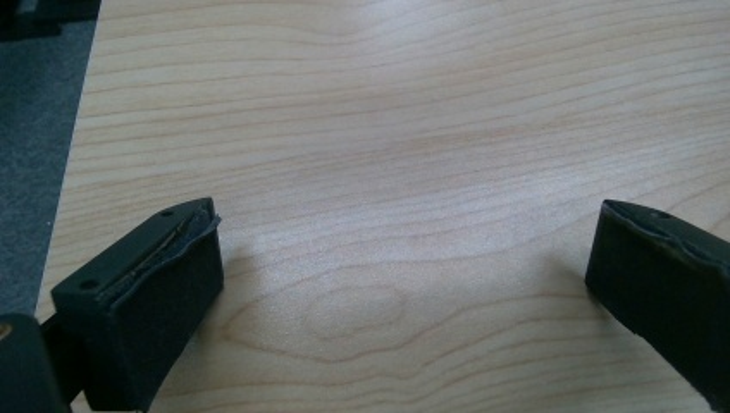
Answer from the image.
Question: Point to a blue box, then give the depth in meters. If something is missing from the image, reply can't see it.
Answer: can't see it

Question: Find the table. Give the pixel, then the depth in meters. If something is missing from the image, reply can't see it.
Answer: x=388, y=172, 0.110 metres

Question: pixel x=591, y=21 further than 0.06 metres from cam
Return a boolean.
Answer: True

